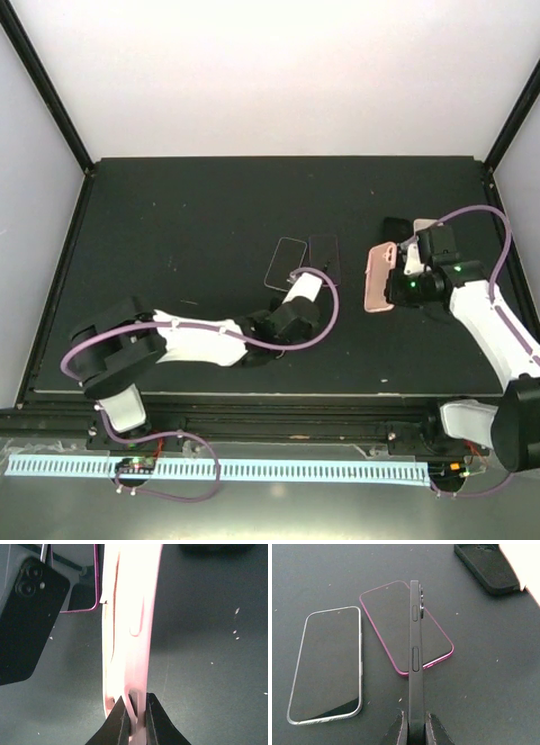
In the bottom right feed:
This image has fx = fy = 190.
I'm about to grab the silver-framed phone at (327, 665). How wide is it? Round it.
about 8 cm
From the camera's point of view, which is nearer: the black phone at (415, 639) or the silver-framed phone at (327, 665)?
the black phone
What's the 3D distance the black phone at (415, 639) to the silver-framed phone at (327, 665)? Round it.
about 14 cm
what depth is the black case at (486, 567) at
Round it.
about 30 cm
